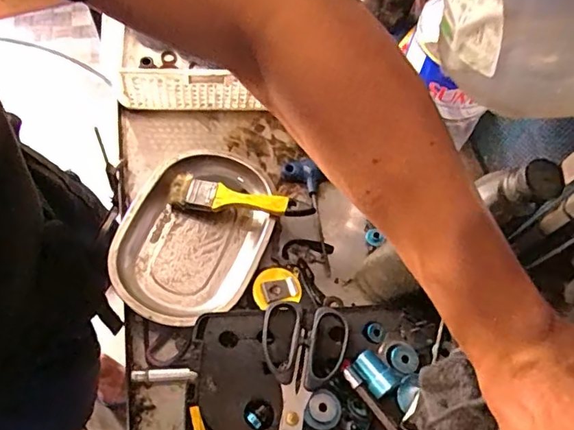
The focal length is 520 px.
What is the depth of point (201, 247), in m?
0.57
